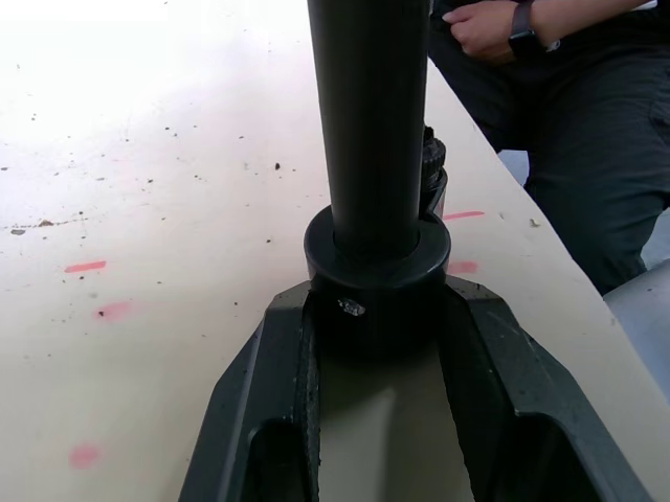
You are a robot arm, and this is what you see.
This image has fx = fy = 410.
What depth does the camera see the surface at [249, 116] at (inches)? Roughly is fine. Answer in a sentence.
The surface at [249, 116] sits about 7 in away.

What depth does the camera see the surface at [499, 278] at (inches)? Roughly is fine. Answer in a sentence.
The surface at [499, 278] sits about 5 in away.

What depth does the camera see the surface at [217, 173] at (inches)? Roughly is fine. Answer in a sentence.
The surface at [217, 173] sits about 6 in away.

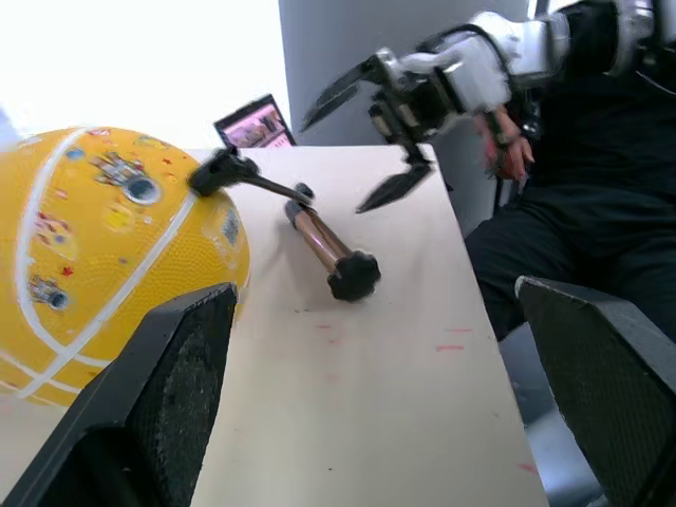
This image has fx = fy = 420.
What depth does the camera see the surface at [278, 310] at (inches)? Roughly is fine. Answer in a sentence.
The surface at [278, 310] sits about 14 in away.

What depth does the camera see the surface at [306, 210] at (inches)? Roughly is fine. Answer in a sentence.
The surface at [306, 210] sits about 17 in away.

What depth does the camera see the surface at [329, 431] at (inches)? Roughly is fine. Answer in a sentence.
The surface at [329, 431] sits about 10 in away.

